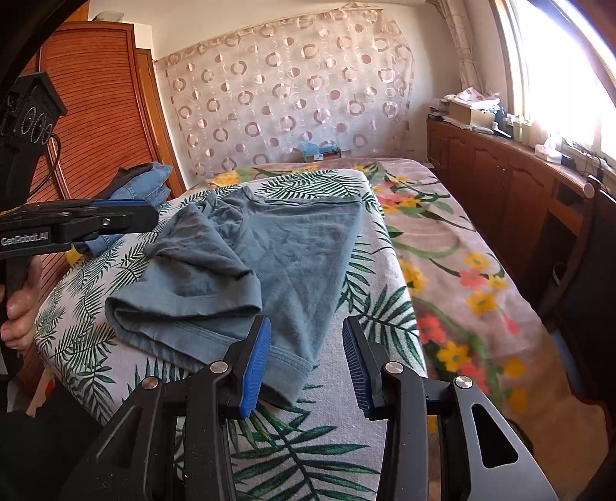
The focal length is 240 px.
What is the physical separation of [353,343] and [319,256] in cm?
14.5

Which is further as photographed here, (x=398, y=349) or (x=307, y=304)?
(x=307, y=304)

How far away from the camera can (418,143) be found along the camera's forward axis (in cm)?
173.9

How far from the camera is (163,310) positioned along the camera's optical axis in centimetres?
18.5

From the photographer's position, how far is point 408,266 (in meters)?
0.584

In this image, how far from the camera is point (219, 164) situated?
6.773ft

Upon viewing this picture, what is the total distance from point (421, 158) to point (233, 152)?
1726 millimetres

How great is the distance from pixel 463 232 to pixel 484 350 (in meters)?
0.446

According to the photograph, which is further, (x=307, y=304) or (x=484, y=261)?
(x=484, y=261)

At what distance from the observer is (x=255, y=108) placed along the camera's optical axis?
1.713 m

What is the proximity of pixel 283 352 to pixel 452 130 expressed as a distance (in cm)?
183.3

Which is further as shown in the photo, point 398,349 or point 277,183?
point 277,183

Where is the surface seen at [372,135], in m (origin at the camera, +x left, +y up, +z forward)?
(-0.569, 1.108, 1.761)

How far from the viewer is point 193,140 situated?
190.4cm

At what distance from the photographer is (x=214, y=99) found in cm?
165.1

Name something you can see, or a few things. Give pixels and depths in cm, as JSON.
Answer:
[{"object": "towel", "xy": [292, 276], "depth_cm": 21.6}, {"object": "pants", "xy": [246, 266], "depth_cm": 23.6}, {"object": "curtain", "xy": [289, 96], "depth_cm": 164.6}, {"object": "palm-leaf printed bed cover", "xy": [293, 455], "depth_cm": 10.3}]

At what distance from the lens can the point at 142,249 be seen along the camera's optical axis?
330 millimetres

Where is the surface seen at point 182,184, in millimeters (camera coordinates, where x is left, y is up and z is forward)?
(1287, 849, 2168)
